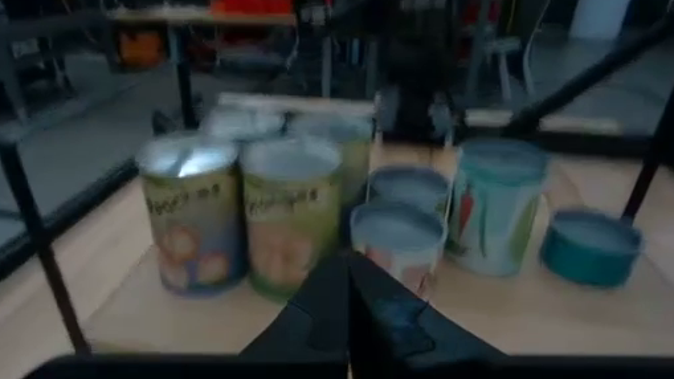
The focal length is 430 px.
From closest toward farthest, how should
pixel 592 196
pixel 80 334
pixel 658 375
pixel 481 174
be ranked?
pixel 658 375 < pixel 80 334 < pixel 481 174 < pixel 592 196

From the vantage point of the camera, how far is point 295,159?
0.938 ft

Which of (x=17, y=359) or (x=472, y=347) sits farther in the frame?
(x=17, y=359)

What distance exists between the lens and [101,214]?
1.570ft

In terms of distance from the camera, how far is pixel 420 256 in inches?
10.56

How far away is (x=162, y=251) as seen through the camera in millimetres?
295

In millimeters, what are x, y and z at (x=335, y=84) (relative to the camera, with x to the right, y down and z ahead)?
(-17, -838, 3456)

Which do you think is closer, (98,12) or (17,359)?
(17,359)

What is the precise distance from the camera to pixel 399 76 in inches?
25.83

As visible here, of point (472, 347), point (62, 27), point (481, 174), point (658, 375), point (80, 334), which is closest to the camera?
point (658, 375)

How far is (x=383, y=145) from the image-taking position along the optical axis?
67.5 centimetres

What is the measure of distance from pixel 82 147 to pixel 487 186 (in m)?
3.290

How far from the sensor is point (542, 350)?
0.914 ft

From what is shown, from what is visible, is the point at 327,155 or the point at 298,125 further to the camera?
the point at 298,125

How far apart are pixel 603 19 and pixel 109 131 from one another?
173.65 inches

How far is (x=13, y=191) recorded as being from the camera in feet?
0.678

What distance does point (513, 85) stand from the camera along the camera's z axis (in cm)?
280.0

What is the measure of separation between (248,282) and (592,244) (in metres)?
0.261

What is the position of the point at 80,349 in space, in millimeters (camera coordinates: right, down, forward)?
(-170, 106, 269)

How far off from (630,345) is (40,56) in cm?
468.4

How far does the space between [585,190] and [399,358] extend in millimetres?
595

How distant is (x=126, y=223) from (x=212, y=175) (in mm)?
261

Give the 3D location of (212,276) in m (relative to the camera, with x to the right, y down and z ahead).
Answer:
(-0.087, 0.060, 0.291)
